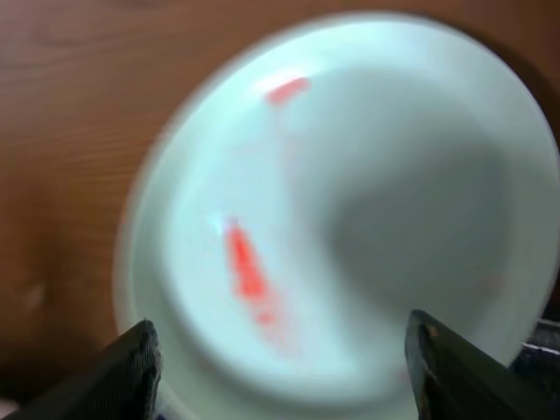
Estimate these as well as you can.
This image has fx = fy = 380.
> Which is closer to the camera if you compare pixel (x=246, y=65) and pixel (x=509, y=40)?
pixel (x=509, y=40)
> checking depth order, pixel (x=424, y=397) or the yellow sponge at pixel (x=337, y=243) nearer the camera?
There isn't a yellow sponge in this view.
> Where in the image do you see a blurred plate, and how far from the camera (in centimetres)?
(x=370, y=200), 16.2 centimetres
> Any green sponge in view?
no
